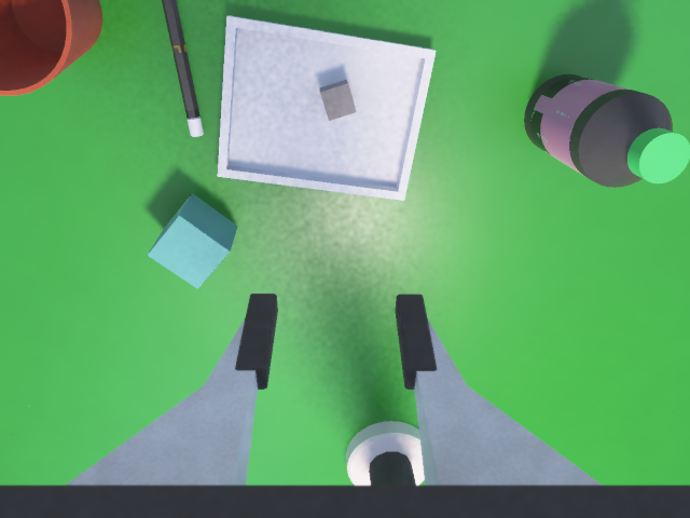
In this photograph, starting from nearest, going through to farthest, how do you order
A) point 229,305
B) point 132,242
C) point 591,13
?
point 591,13 < point 132,242 < point 229,305

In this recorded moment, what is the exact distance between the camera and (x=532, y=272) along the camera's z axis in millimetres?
501

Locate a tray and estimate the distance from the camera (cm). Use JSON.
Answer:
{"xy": [293, 118], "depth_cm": 42.3}

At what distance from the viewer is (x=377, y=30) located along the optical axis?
15.88 inches

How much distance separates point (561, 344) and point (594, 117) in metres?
0.27

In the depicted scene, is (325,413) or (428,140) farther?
(325,413)

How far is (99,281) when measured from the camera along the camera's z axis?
0.47 m

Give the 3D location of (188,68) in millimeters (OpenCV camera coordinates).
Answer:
(-116, -140, 399)

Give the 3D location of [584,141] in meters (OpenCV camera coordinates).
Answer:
(0.154, -0.075, 0.347)

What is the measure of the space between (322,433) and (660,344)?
35.6cm

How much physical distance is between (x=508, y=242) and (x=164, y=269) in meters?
0.31

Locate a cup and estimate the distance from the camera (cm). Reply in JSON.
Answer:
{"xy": [43, 40], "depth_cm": 38.7}

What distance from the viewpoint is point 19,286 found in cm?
47.2

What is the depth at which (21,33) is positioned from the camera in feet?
1.25

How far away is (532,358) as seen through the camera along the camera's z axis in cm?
54.3

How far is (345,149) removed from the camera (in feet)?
1.43

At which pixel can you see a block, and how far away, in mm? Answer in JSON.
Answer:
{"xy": [194, 242], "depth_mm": 409}

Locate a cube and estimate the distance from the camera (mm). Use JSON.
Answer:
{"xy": [337, 99], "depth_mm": 399}

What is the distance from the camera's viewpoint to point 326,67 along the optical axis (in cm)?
40.9

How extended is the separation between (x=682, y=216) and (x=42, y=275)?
56.9 centimetres

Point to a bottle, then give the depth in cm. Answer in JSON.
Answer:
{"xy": [605, 131], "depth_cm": 33.6}

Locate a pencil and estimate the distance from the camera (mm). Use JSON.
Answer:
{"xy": [182, 67], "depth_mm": 396}

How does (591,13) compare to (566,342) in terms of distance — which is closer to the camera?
(591,13)
